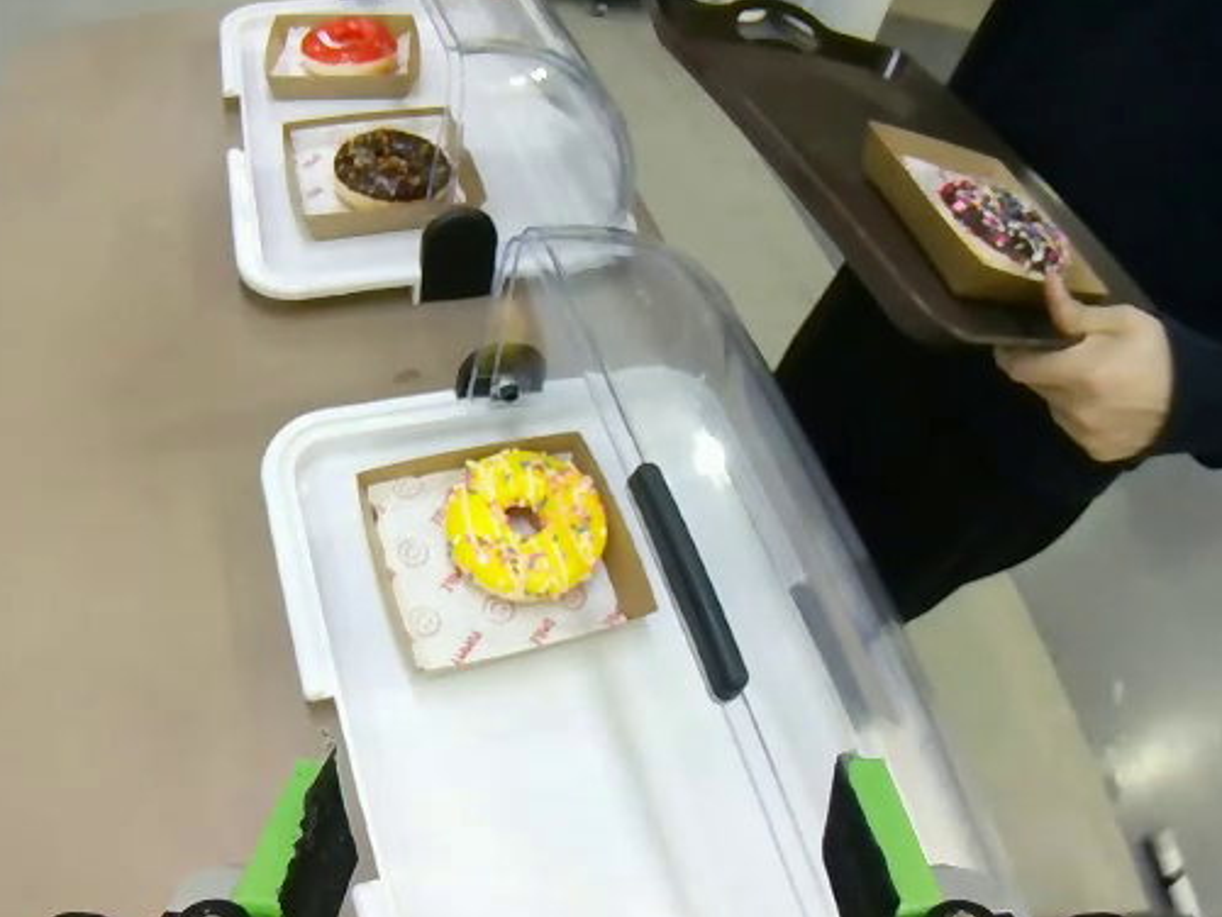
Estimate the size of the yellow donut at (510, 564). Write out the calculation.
Physical size: about 9.3 cm
Opposite edges: (445, 524), (606, 524)
Apparent size = 606 - 445 = 161 px
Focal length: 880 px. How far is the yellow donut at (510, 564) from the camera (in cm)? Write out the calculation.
Distance from the camera = focal length * physical size / apparent size = 880 * 9.3 / 161 = 50.8 cm
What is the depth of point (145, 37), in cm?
75.3
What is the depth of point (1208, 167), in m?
0.42
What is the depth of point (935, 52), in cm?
317.5
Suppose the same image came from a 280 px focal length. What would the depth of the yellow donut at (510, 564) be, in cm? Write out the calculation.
Distance from the camera = focal length * physical size / apparent size = 280 * 9.3 / 161 = 16.2 cm
